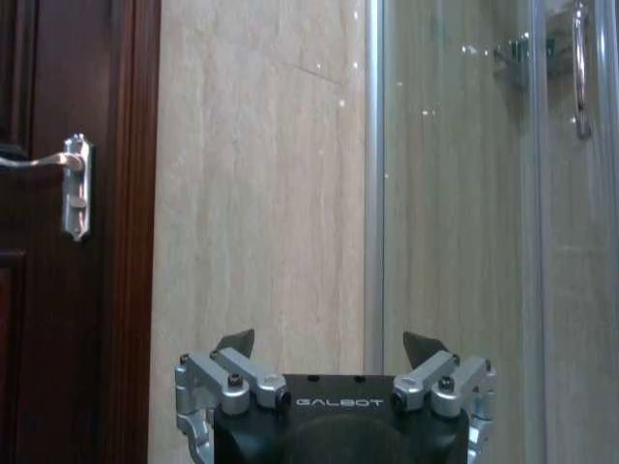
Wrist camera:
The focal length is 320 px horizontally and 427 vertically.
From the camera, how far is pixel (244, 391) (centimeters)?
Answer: Pixel (244, 391) sits about 13.0 cm away.
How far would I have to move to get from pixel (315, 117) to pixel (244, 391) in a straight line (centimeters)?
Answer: The distance is about 69.4 cm.
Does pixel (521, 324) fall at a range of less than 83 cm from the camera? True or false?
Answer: true
